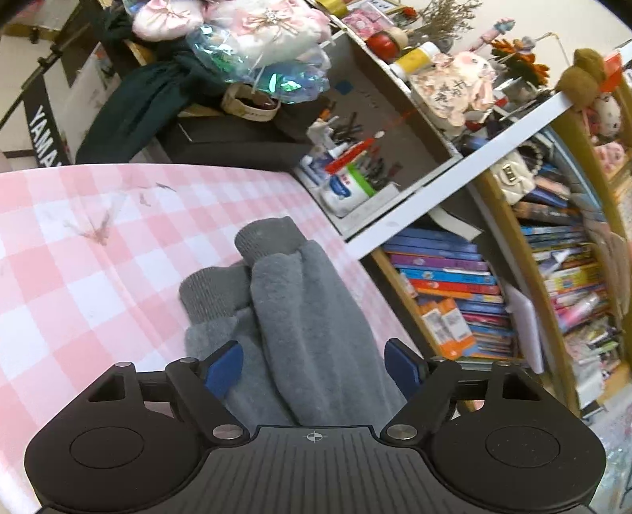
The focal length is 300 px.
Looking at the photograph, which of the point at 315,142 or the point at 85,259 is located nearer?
the point at 85,259

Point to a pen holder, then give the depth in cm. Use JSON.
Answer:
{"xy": [350, 182], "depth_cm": 61.2}

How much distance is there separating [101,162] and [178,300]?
241 millimetres

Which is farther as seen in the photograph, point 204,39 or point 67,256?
point 204,39

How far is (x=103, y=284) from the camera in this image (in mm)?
125

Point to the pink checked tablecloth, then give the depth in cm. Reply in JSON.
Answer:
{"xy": [77, 253], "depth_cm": 11.9}

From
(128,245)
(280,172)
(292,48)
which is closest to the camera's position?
(128,245)

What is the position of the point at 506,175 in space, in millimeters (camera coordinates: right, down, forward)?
(380, -168, 489)

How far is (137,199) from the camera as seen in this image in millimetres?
181

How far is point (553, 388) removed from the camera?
61.0cm

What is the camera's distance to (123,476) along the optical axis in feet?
0.118

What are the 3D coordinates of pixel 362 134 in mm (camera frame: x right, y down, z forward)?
(120, -321, 724)

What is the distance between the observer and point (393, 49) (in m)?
0.516

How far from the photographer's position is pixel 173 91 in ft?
0.879

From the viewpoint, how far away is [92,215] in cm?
13.9

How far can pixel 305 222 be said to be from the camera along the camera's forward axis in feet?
1.502

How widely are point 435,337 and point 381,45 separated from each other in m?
0.653

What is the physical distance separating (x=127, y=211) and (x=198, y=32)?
0.853 ft

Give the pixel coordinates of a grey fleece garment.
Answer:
(311, 316)

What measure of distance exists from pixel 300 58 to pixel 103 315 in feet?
1.395
